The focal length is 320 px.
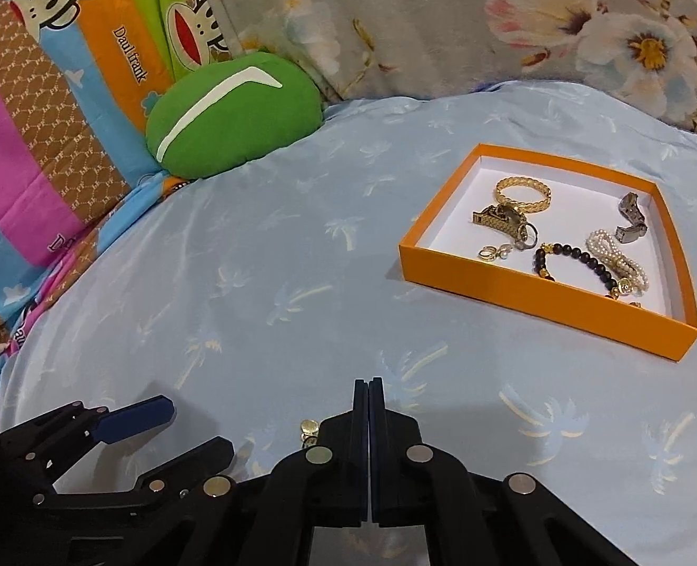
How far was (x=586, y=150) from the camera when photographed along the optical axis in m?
0.309

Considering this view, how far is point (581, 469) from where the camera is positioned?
0.106 meters

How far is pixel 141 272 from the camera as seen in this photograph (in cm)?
34.8

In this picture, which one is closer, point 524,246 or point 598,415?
point 598,415

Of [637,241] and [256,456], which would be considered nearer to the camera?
[256,456]

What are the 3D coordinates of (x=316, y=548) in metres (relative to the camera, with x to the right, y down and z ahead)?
(-0.017, 0.122, 0.113)

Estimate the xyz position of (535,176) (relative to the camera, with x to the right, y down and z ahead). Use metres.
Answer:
(0.197, -0.119, 0.296)

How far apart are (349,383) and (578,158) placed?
1.248 ft

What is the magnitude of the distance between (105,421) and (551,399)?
0.250m

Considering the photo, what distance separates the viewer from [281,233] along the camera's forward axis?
31.9 centimetres

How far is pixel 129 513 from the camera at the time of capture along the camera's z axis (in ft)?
0.252

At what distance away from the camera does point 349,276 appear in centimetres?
24.7

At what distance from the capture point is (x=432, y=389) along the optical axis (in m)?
0.163

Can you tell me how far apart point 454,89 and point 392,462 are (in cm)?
59.2

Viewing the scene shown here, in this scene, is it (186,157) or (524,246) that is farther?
(186,157)

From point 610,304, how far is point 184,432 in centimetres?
26.8

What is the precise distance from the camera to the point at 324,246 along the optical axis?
0.283 m

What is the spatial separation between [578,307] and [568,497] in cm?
10.5

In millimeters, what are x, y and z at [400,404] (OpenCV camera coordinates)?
(27, 64, 161)

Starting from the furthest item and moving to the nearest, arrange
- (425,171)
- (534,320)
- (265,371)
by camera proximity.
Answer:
(425,171) → (265,371) → (534,320)

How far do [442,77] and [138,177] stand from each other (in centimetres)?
59.0

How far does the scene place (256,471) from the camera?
149mm

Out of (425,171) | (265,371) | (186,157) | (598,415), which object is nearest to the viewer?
(598,415)
